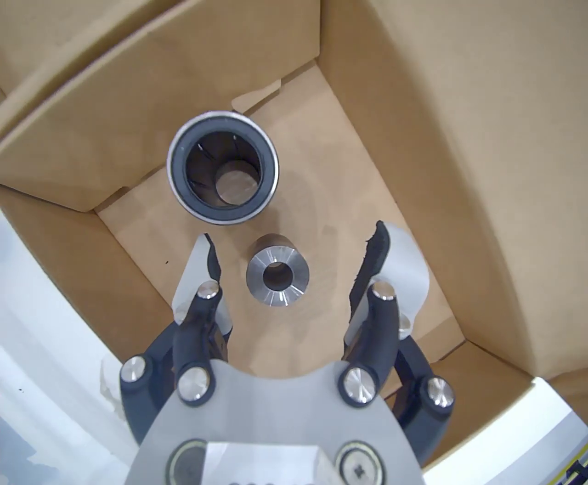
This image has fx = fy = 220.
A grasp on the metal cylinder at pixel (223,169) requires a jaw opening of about 5 cm.
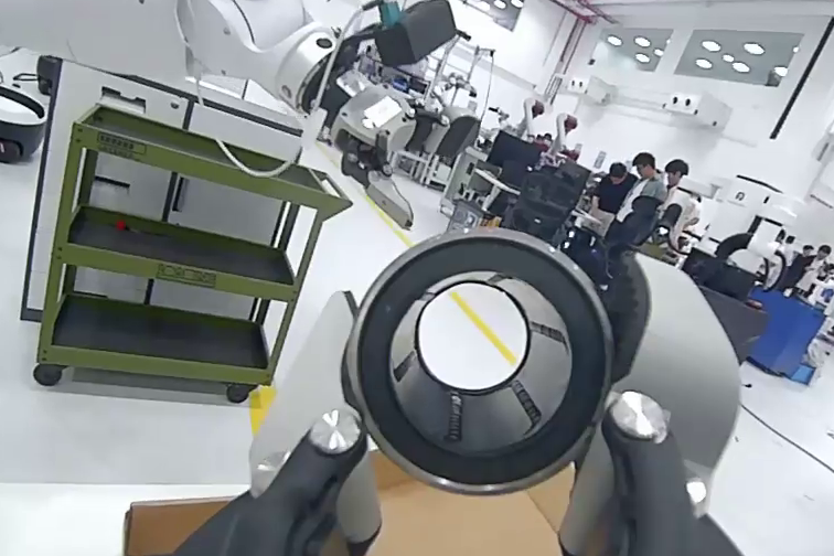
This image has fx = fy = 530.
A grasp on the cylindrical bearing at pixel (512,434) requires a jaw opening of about 5 cm.
